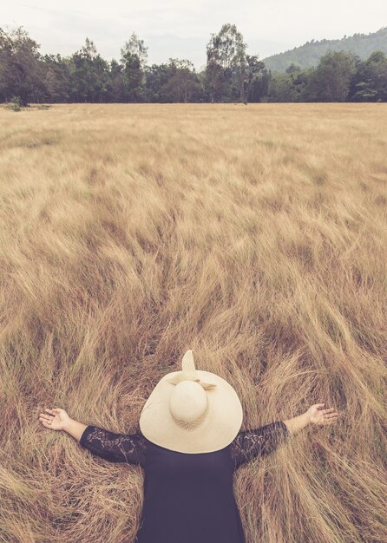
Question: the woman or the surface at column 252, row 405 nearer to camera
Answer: the woman

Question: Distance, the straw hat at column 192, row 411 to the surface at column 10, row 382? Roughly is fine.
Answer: 1.1 metres

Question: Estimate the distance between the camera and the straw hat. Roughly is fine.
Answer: 1.4 metres

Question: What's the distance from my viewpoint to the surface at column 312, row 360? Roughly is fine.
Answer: 2.0 metres

